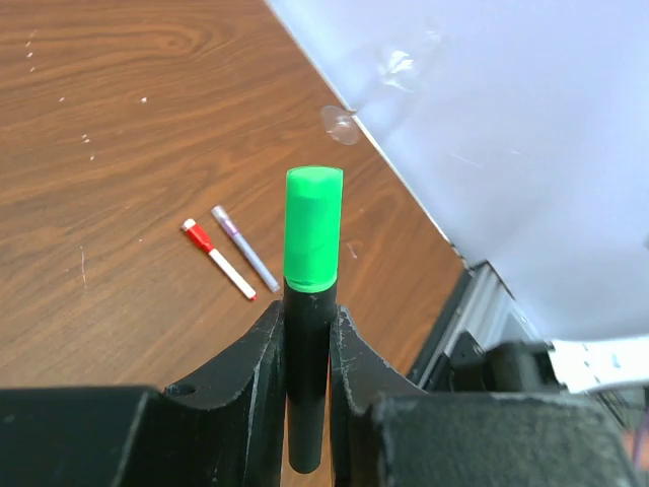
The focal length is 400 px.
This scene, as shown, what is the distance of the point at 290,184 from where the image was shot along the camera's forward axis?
10.9 centimetres

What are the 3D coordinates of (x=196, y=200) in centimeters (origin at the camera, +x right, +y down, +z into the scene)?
(-15.4, -5.3, 45.1)

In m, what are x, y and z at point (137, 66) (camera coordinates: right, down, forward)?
(-0.236, -0.220, 0.477)

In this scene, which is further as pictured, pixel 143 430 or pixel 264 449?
pixel 264 449

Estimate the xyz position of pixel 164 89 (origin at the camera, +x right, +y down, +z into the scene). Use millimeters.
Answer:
(-207, -195, 488)

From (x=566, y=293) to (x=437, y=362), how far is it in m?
0.332

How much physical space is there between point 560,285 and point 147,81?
2.468 ft

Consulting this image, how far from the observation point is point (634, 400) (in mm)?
922

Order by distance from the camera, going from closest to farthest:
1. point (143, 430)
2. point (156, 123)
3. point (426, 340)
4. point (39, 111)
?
point (143, 430) → point (39, 111) → point (156, 123) → point (426, 340)

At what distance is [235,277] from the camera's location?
0.433m

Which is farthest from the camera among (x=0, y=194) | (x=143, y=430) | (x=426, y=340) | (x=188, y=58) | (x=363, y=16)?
(x=363, y=16)

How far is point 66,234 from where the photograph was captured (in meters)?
0.355

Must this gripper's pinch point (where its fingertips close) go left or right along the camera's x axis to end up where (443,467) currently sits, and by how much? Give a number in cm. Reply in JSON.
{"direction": "right", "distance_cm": 1.7}

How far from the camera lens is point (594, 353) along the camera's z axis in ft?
1.512

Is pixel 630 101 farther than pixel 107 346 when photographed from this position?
Yes

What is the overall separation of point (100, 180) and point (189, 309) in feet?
0.517

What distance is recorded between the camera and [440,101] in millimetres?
694

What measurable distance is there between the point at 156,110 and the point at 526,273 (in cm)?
68.9

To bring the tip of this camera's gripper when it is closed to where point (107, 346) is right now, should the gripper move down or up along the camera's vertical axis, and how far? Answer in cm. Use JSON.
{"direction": "down", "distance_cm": 6.2}

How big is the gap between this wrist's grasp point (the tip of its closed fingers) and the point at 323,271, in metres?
0.039

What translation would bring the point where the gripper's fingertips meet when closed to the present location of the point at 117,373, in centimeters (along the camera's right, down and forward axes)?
(-17.5, 8.4, 18.7)

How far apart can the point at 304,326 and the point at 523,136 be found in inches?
25.75

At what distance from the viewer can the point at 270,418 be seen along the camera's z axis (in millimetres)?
89

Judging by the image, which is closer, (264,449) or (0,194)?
(264,449)

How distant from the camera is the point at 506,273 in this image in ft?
2.566

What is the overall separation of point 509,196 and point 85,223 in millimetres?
650

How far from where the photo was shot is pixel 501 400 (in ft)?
0.109
